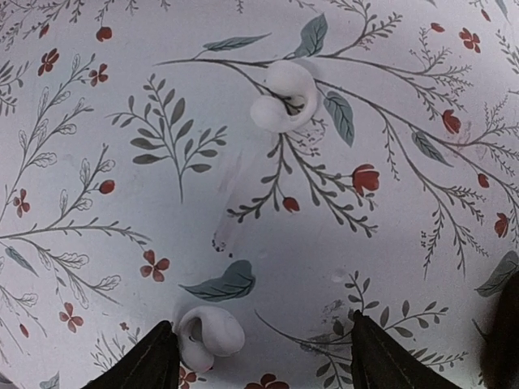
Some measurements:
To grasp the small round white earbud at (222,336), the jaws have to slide left.
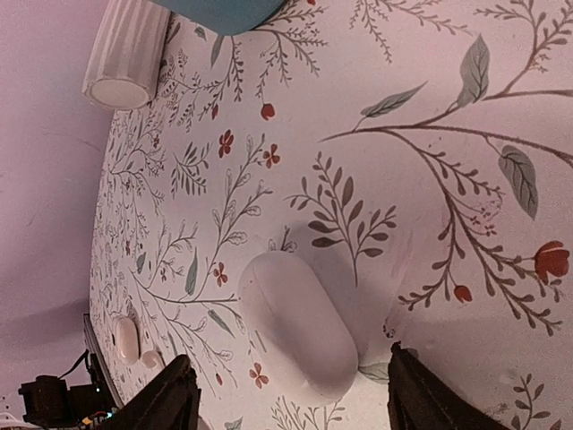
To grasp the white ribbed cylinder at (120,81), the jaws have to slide left.
